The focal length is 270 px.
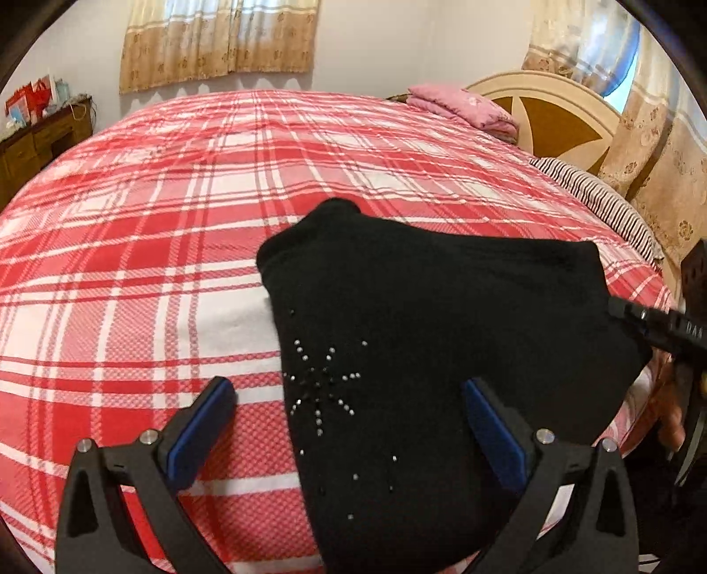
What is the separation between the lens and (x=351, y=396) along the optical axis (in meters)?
0.091

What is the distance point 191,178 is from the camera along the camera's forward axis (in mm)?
227

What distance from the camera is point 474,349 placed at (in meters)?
0.109

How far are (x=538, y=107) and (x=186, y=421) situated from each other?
5.697 ft

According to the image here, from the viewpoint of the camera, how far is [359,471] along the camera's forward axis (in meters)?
0.077

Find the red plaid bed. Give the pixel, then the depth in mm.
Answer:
[177,221], 177 mm

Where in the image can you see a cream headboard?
(553, 115)

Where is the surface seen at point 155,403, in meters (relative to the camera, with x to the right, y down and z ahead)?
(-0.086, 0.046, 0.095)

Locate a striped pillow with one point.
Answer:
(592, 194)

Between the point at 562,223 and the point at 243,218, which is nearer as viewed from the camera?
the point at 243,218

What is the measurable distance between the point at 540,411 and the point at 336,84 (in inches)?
94.81

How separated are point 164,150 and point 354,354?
0.404 meters

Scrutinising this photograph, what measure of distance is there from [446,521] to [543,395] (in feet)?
0.275

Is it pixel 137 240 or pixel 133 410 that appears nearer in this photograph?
pixel 133 410

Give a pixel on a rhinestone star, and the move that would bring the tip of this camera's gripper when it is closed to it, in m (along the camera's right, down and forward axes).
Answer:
(323,384), offset (-0.007, -0.006, -0.039)

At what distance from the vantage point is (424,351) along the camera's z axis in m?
0.103

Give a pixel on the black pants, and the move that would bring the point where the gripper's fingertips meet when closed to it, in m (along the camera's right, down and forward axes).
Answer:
(420,331), offset (0.031, -0.022, -0.024)

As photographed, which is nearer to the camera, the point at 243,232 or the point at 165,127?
the point at 243,232

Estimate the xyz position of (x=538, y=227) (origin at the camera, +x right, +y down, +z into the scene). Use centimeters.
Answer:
(25.9, -10.0, 28.4)

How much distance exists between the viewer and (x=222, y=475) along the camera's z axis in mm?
84

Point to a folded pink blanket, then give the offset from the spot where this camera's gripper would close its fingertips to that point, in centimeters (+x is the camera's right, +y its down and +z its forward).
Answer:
(460, 106), offset (55.9, -98.1, 84.0)

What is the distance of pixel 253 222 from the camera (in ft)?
0.613

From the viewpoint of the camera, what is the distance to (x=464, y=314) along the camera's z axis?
11.6 centimetres
